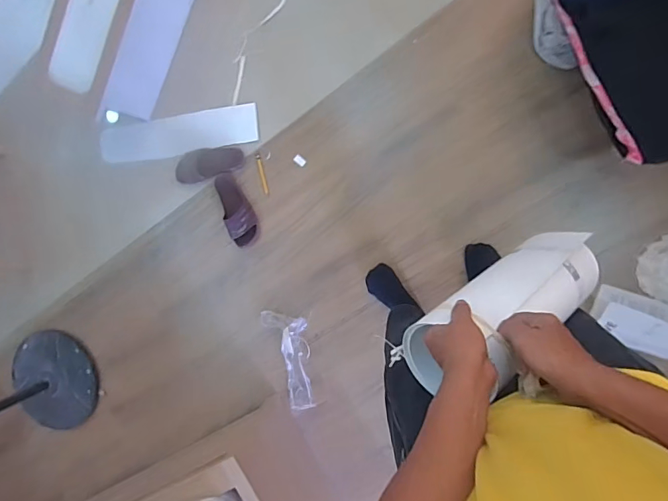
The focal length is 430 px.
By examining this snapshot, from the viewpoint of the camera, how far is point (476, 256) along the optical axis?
124.2 cm

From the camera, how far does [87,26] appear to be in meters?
1.104

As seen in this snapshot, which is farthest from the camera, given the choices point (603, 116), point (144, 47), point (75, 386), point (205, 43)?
point (75, 386)

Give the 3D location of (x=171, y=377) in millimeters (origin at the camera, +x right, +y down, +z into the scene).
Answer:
(-577, 449, 1472)

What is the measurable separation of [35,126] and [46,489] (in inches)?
54.20

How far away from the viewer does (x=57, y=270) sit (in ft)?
4.868

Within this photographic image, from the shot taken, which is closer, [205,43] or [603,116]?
[603,116]

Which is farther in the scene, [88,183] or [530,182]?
[88,183]

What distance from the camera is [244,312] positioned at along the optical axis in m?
1.379

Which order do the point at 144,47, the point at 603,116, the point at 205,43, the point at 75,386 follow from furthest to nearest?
the point at 75,386
the point at 205,43
the point at 144,47
the point at 603,116

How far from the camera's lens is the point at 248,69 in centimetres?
127.8

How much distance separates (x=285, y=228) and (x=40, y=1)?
1153mm

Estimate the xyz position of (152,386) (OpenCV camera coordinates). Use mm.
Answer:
(-658, 490, 1492)

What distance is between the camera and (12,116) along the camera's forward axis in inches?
52.99

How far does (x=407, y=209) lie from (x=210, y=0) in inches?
34.25

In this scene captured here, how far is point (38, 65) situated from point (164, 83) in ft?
1.178

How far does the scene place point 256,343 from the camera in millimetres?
1385

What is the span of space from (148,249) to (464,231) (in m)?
1.009

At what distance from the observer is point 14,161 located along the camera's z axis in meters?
1.449

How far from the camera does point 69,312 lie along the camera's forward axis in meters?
1.460

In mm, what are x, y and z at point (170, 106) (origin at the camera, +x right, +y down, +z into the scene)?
(-553, -484, 1386)

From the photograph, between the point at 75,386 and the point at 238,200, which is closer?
the point at 238,200

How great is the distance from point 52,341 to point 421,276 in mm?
1306
